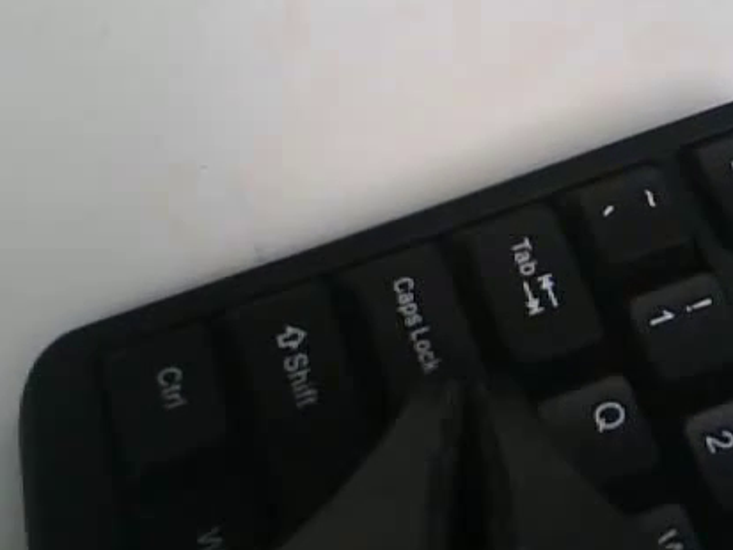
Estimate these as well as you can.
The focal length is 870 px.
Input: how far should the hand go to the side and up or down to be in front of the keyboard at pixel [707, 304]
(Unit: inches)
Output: Translate 1.5 inches to the right and 0.7 inches up.
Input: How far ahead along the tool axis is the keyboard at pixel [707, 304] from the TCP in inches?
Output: About 0.8 inches, forward only.
